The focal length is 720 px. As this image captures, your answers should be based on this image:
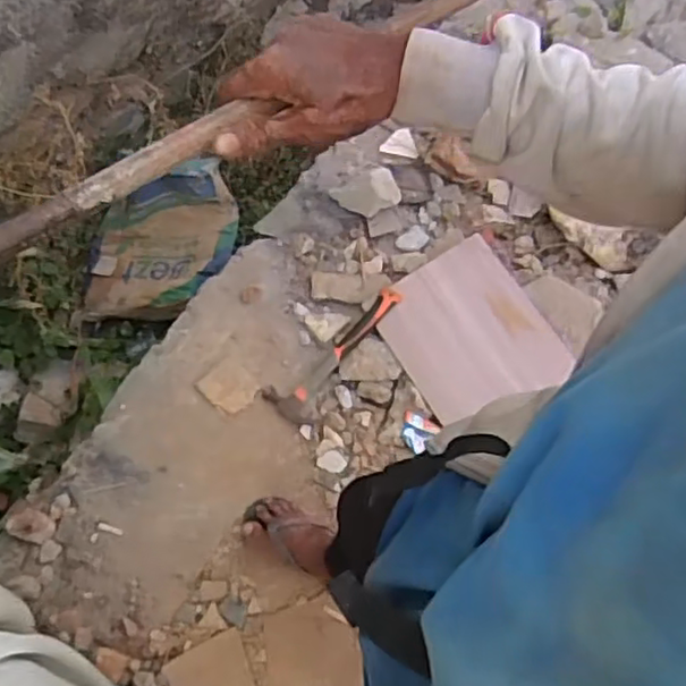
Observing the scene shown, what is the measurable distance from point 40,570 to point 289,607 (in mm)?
445

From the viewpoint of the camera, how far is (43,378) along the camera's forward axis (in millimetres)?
1792

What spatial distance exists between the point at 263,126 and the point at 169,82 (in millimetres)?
1719

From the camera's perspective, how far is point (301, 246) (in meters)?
1.595

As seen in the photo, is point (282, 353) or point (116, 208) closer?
point (282, 353)

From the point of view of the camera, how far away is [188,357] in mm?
1481

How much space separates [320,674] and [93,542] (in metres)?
0.455

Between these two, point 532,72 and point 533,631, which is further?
point 532,72

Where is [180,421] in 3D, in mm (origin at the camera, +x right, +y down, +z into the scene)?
(-323, 149, 1418)

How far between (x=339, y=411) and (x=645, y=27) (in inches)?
47.71

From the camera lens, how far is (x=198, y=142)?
445 mm

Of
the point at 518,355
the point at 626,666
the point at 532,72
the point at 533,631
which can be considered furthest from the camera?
the point at 518,355

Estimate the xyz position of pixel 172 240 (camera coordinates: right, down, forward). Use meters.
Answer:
(-0.463, -0.279, 1.893)

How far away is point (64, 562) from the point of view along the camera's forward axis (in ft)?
4.215

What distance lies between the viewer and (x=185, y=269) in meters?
1.903

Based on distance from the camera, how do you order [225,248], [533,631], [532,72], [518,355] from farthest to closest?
[225,248] > [518,355] > [532,72] > [533,631]

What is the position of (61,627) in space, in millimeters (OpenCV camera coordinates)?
(-481, 477, 1240)

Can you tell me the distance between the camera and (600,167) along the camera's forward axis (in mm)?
458

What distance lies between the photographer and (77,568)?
4.218ft

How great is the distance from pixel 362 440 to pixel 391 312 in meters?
0.258

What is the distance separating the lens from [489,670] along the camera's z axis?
0.876ft

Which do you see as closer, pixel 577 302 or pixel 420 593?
pixel 420 593

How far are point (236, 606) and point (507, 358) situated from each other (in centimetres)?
68.7
